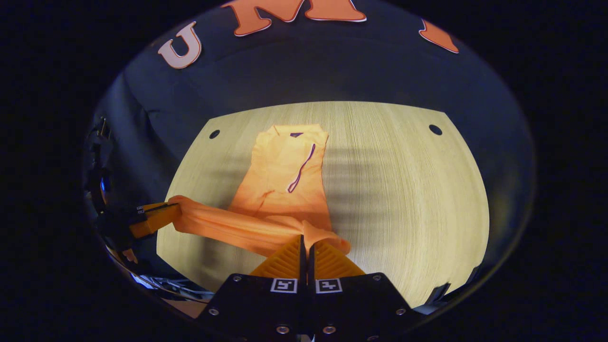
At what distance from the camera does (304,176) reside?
341 millimetres

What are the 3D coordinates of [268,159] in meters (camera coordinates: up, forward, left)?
(0.045, 0.387, 0.094)

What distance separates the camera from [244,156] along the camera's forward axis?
426 millimetres

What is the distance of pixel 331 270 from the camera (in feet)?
0.281

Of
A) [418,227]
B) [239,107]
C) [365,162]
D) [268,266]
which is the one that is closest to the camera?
[268,266]

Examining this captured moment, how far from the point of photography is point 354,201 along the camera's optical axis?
0.300 m

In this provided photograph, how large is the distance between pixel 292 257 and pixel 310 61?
510mm

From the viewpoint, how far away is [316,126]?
1.426ft

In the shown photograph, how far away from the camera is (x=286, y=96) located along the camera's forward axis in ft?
1.618

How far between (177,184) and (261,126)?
0.422 meters

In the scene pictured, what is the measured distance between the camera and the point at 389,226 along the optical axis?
251mm

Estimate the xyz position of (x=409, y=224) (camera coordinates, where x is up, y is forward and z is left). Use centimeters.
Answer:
(-11.4, 24.1, -21.4)

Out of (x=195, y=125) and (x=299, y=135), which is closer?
(x=299, y=135)

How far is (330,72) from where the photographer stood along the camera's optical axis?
36.6 centimetres

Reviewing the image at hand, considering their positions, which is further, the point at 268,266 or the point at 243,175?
the point at 243,175

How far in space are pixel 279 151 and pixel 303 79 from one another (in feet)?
0.961

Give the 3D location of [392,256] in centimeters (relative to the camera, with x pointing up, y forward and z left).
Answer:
(-17.4, 21.4, -16.5)

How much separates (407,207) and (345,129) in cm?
29.7

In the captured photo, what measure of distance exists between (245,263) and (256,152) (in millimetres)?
330

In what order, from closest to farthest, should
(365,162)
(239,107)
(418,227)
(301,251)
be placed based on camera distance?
(301,251), (418,227), (365,162), (239,107)

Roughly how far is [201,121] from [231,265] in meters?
0.710

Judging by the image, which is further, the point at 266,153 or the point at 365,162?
the point at 266,153

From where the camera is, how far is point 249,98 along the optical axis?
0.505m
